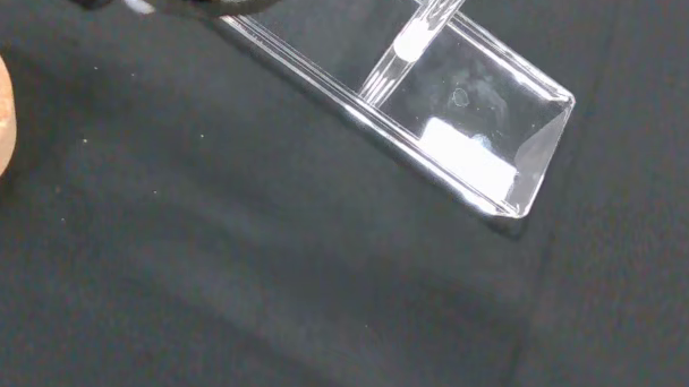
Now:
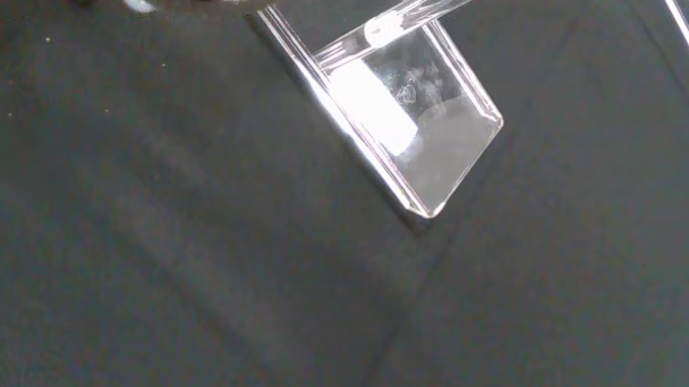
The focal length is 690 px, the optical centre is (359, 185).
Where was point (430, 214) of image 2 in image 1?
[520, 213]
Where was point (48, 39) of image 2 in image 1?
[85, 140]
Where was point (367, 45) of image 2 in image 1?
[404, 63]
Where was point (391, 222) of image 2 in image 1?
[480, 232]
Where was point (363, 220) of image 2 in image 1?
[447, 237]
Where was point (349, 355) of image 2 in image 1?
[473, 384]
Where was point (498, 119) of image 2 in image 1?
[567, 98]
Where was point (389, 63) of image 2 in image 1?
[431, 74]
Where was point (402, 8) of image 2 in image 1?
[423, 12]
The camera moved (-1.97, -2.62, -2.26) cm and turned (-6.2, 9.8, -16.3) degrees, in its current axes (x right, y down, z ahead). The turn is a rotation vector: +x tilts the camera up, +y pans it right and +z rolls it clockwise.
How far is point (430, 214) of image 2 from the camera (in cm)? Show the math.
Match in image 1: (520, 213)
Lens distortion: small
With the camera's turn undone = (520, 213) rotated by (6.2, -9.8, 16.3) degrees = (397, 166)
Parallax in y = 166 - 214 = -48 px
Pixels from centre = 166 - 185 = -19 px
Depth = (focal length × move down - pixels from centre × move ahead) / parallax = (690 × (-2.62) - (-19) × (-2.26)) / (-48) = (-1807.8 - 42.94) / (-48) = -1850.74 / (-48) = 38.6 cm
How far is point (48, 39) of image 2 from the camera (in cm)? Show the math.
Match in image 1: (85, 140)
Lens distortion: small
With the camera's turn undone = (85, 140) rotated by (6.2, -9.8, 16.3) degrees = (-30, -44)
Parallax in y = -44 - 39 = -83 px
Pixels from centre = -44 - 185 = -229 px
Depth = (focal length × move down - pixels from centre × move ahead) / parallax = (690 × (-2.62) - (-229) × (-2.26)) / (-83) = (-1807.8 - 517.54) / (-83) = -2325.34 / (-83) = 28.0 cm
